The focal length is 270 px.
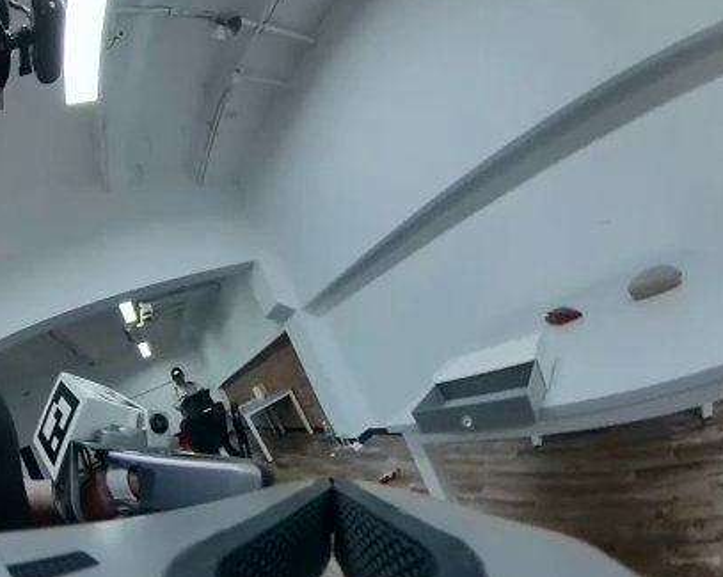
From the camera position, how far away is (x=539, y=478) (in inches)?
36.93

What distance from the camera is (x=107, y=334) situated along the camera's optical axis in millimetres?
3659

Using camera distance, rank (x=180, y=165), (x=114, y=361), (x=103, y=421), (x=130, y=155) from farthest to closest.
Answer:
(x=114, y=361)
(x=180, y=165)
(x=130, y=155)
(x=103, y=421)

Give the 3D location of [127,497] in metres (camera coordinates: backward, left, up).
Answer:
(-0.098, 0.148, -0.125)

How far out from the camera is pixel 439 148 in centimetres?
131.5

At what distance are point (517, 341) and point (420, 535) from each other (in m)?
0.615

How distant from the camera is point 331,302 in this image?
229.0 centimetres

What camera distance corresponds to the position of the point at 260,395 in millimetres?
3664

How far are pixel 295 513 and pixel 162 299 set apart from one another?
13.776 ft

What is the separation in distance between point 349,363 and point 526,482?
5.422ft

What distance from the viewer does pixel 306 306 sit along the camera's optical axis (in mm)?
2341

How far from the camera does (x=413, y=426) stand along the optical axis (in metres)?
0.563

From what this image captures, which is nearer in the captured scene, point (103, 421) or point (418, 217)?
point (103, 421)

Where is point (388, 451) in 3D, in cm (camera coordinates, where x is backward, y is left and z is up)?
(-185.6, -23.4, -127.1)

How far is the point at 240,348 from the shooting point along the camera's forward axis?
3.847 m

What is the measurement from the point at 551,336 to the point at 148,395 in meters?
6.245

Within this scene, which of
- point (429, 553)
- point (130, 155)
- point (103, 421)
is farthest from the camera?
point (130, 155)

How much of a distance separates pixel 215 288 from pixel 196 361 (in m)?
2.266

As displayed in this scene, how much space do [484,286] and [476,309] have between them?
13.8 cm

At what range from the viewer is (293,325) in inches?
96.59

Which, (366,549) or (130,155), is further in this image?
(130,155)

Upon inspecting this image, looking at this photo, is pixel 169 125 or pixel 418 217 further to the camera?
pixel 169 125

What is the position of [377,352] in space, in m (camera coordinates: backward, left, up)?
(-2.056, -0.130, -0.496)
